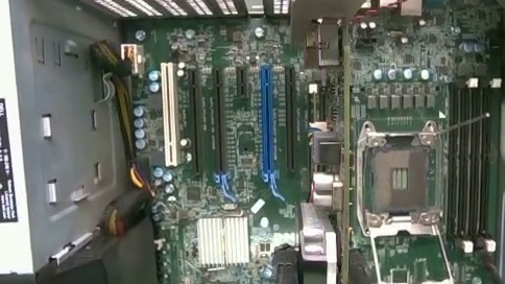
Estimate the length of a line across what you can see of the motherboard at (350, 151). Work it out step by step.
True span ≈ 31.7 cm
Edges: (139, 155), (495, 149)
Apparent span = √((495 - 139)² + (155 - 149)²) = 356 px
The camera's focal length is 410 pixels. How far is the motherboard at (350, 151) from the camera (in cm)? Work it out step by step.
Distance = focal length · true span / apparent span = 410 · 31.7 / 356 = 36.5 cm
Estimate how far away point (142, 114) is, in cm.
34.9
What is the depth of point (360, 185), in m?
0.366
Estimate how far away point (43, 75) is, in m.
0.233
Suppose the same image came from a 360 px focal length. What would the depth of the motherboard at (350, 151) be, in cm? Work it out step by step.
Distance = focal length · true span / apparent span = 360 · 31.7 / 356 = 32.1 cm
